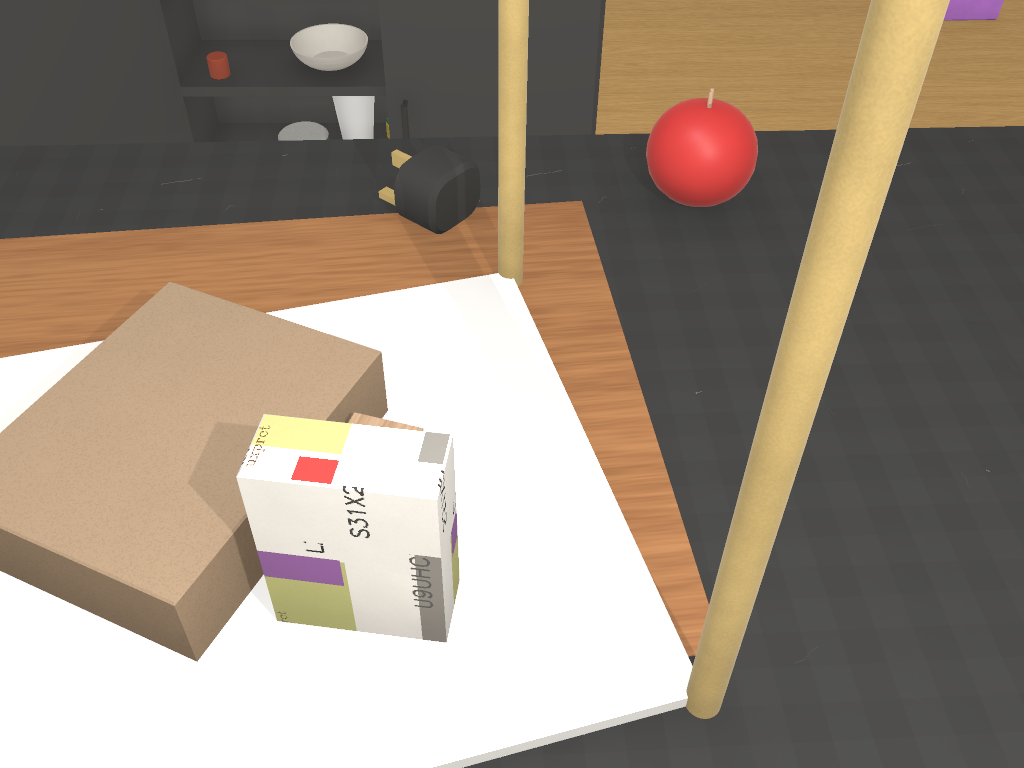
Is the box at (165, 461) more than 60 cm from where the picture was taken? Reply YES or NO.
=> NO
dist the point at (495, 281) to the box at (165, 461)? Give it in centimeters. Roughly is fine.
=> 20
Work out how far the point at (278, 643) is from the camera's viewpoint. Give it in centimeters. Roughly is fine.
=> 36
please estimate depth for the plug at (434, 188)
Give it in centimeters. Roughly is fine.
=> 52
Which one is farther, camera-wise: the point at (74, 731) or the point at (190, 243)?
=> point at (190, 243)
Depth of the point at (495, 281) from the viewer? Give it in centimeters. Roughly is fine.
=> 50
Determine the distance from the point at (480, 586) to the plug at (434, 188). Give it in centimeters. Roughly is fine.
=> 23
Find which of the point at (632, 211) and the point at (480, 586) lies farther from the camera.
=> point at (632, 211)
